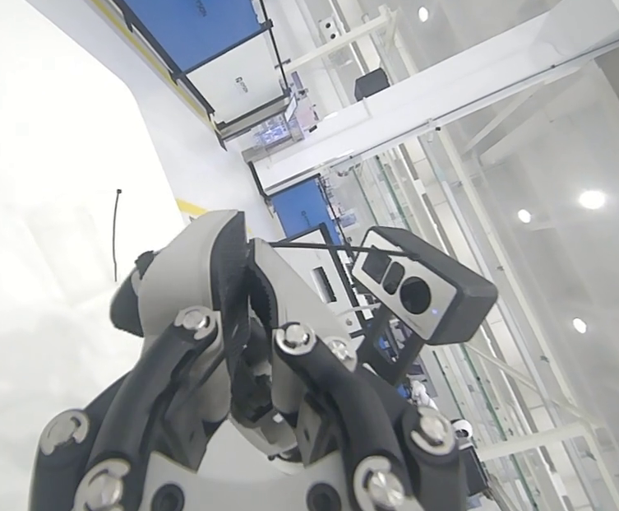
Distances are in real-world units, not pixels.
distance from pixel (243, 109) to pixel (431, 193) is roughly 9.5 ft
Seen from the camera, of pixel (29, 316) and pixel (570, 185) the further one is pixel (570, 185).
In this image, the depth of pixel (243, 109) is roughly 13.3 ft.
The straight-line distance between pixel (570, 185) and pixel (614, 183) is 1.5 ft.
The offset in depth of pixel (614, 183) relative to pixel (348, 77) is -5.6 ft.
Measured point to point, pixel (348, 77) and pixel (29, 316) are 18.4 ft apart.
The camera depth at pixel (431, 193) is 18.1 ft.
